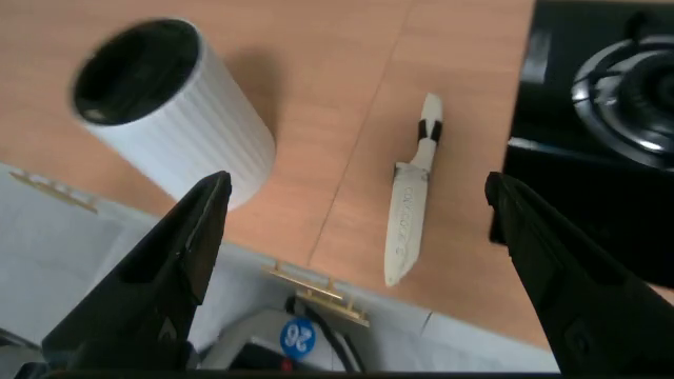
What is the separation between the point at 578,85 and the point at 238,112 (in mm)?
461

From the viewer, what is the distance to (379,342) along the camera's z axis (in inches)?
43.00

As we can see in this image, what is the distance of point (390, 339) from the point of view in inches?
42.81

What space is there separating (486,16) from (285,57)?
0.346 metres

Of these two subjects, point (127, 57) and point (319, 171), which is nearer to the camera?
point (127, 57)

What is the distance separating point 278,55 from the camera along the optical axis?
617 mm

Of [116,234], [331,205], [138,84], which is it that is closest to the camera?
[138,84]

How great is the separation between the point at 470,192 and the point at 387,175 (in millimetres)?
110

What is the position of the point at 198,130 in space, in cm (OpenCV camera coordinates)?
(-13.8, -5.9, 34.5)

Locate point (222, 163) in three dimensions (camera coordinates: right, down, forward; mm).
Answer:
(-129, -29, 393)

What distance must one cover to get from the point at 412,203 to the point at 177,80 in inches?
11.71

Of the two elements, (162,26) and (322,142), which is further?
(322,142)

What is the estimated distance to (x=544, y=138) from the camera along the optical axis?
1.485ft

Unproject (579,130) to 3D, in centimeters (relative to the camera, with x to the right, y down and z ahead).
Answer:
(32.2, -7.7, 44.8)

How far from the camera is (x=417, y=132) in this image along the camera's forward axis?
0.494 m

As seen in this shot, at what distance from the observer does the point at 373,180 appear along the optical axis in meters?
0.473

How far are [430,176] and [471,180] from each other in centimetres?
5.2

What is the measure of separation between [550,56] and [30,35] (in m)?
1.113

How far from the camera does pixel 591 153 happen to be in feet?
1.419

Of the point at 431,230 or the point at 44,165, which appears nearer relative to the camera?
the point at 431,230

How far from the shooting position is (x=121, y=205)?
53.7cm

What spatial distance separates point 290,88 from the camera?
0.575m

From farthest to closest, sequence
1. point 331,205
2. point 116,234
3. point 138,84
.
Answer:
point 116,234
point 331,205
point 138,84
